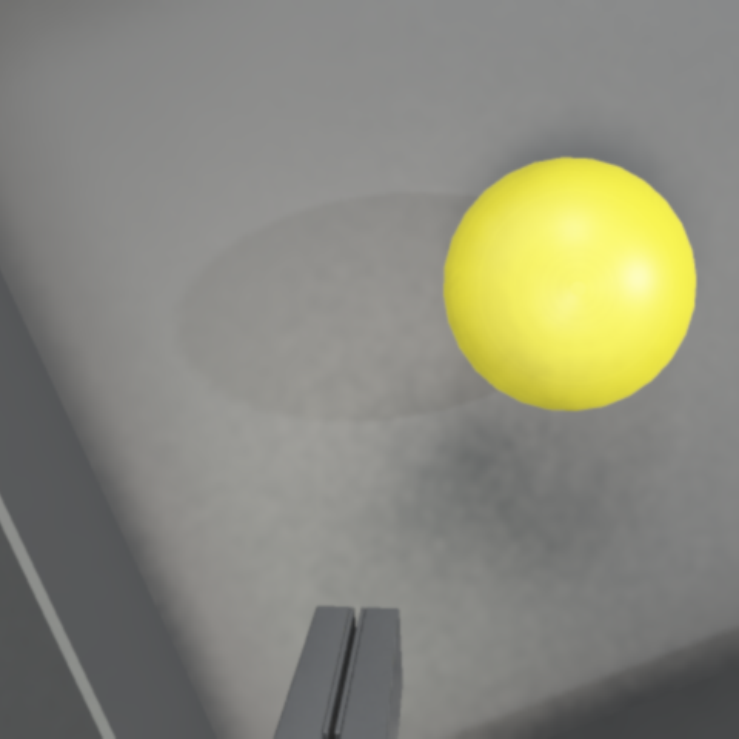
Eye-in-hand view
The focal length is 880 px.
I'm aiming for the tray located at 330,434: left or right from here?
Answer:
left
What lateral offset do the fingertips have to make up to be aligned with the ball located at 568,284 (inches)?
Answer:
right 1.3
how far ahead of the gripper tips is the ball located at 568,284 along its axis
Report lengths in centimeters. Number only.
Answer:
6.4
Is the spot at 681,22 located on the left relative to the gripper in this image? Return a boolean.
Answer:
false
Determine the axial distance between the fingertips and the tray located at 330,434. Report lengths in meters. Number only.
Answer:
0.099
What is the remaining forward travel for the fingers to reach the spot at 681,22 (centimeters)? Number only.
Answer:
14.3
